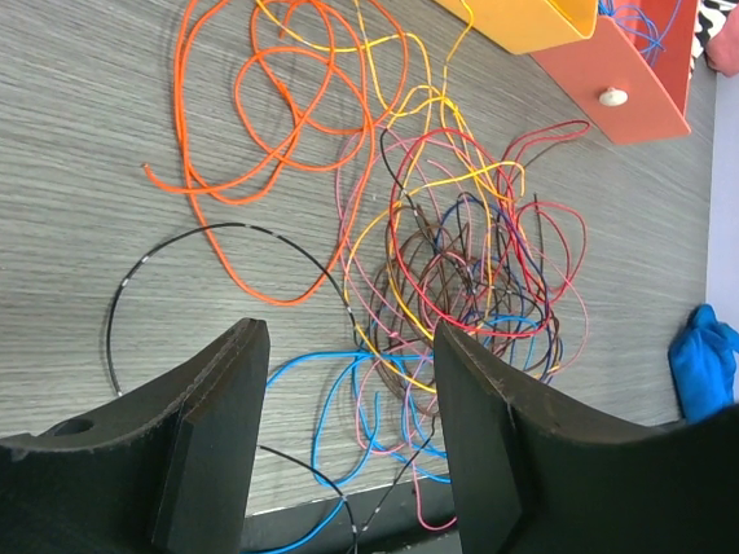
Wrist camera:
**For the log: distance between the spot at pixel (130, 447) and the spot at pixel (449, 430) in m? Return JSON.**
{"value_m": 0.082}

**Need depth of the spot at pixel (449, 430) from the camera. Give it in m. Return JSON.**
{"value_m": 0.124}

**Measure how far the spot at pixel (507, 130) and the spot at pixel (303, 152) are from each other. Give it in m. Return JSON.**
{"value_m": 0.192}

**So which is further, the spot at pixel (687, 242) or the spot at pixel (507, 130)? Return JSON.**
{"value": "spot at pixel (687, 242)"}

